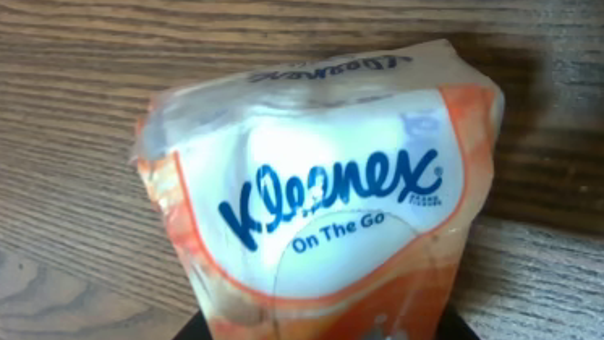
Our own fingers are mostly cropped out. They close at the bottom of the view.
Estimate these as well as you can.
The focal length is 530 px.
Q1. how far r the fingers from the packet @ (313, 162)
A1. The gap is 4.0cm.

